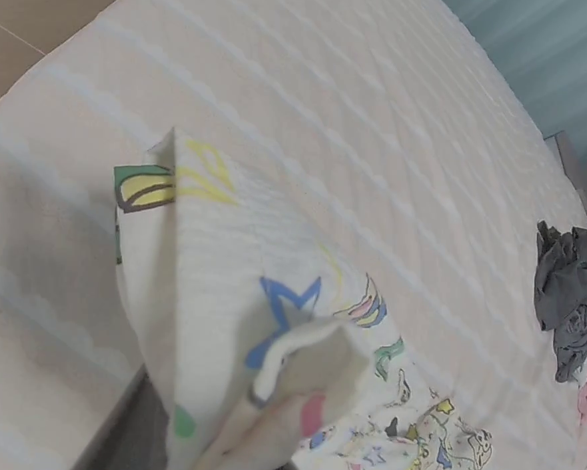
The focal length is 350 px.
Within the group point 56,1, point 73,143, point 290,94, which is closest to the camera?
point 73,143

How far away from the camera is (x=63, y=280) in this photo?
0.191m

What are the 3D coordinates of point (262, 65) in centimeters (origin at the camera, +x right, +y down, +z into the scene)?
(-2.7, -18.6, 35.5)

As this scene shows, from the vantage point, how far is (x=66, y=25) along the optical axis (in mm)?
607

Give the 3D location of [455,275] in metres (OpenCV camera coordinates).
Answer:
(0.232, 0.060, 0.500)

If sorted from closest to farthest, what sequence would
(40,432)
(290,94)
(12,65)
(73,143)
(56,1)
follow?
(40,432)
(73,143)
(290,94)
(12,65)
(56,1)

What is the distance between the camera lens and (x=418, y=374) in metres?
0.402

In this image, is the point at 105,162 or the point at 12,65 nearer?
the point at 105,162

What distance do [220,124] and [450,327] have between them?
15.39 inches

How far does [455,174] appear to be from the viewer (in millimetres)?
581

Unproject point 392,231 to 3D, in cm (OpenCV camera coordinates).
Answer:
(11.8, -0.2, 42.3)

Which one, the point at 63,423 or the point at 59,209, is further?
the point at 59,209

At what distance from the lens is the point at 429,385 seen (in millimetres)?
412

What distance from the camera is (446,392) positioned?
43.5 cm

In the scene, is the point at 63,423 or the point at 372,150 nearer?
the point at 63,423

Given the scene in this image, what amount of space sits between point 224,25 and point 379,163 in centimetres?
25.1

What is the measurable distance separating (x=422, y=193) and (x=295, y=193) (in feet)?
0.767

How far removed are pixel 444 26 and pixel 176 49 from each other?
0.876 m

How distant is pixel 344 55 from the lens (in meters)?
0.464

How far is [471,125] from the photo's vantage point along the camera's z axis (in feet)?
2.336

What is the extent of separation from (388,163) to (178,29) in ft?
0.997

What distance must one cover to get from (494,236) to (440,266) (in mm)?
237

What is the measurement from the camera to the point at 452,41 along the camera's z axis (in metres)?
0.848
